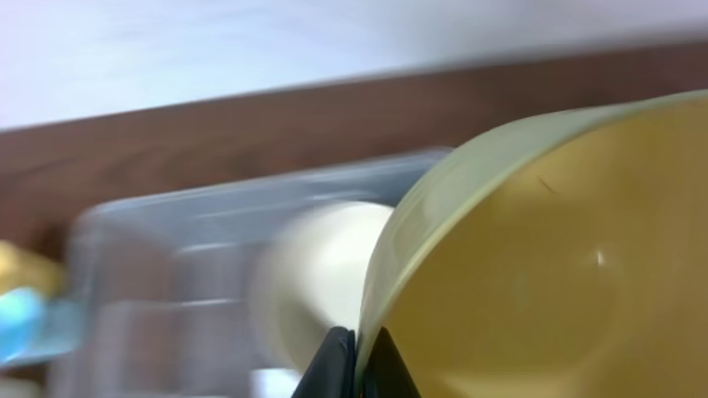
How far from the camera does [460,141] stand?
1.708 ft

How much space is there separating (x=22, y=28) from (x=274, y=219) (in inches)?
14.40

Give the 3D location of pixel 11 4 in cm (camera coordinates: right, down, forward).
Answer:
(-36.1, -20.5, 46.4)

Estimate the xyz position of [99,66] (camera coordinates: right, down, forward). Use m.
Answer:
(-0.322, -0.168, 0.557)

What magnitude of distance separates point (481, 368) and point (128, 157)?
635 mm

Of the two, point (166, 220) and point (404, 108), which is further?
point (404, 108)

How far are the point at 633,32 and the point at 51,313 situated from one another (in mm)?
706

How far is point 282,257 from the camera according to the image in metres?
0.404

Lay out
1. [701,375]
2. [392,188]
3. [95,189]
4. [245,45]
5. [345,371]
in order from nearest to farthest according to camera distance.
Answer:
[345,371]
[701,375]
[392,188]
[245,45]
[95,189]

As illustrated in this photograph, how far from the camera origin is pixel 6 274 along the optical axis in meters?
0.536

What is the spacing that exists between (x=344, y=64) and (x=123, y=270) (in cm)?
32.8

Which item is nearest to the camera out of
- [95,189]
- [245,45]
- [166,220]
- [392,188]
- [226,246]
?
[392,188]

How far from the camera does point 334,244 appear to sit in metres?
0.408

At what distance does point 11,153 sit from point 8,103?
0.308 ft

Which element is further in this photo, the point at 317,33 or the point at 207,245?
the point at 207,245

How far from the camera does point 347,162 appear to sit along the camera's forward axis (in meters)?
0.548

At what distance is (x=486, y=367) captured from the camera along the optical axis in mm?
137

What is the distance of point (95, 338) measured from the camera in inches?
15.68

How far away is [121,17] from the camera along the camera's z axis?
0.471 m

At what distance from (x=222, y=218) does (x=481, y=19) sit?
331mm

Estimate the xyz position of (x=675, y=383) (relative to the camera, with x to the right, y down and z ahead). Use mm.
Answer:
(97, 56, 133)

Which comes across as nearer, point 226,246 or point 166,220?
point 166,220

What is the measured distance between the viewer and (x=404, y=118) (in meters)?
0.549
